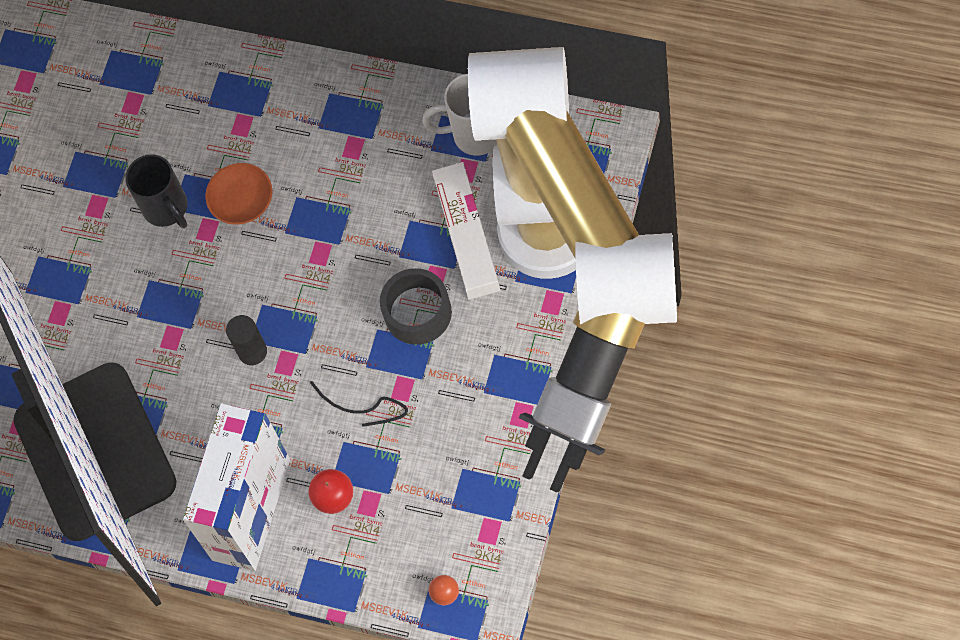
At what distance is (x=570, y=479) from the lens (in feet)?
13.214

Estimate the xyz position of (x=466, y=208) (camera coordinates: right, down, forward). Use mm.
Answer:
(-19, -155, 3389)

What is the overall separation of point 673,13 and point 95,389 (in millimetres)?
1447

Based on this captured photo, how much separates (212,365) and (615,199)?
29.57 inches

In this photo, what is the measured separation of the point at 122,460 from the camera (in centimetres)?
332.8

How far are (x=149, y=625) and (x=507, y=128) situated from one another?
143.6 cm

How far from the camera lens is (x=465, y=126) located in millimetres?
3373

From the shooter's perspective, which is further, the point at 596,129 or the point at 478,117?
the point at 596,129

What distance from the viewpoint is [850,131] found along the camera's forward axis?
421.0cm

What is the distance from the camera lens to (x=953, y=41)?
4254mm

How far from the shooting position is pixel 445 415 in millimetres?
3316

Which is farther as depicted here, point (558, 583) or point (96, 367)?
point (558, 583)

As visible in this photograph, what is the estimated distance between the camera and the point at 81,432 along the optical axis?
3235 mm

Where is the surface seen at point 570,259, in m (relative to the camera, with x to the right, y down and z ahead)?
(0.124, -0.083, 3.345)

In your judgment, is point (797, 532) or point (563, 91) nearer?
point (563, 91)

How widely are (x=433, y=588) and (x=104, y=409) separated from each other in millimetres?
537

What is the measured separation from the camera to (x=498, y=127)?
2912mm
